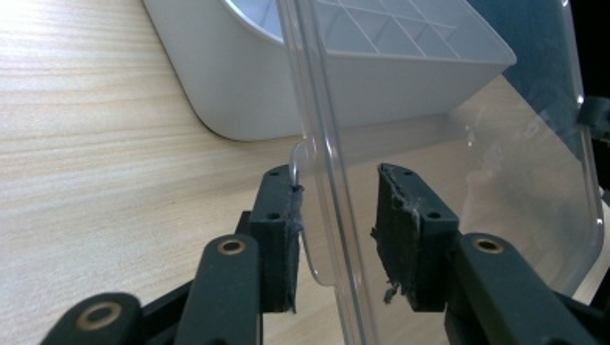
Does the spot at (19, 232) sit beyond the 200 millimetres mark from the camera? Nope.
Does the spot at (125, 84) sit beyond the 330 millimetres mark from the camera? Nope.
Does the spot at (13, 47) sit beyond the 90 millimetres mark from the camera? Yep.
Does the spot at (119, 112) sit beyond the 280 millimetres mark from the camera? Nope.
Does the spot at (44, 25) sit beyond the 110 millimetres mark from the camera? Yep.
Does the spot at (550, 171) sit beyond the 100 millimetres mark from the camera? Yep.
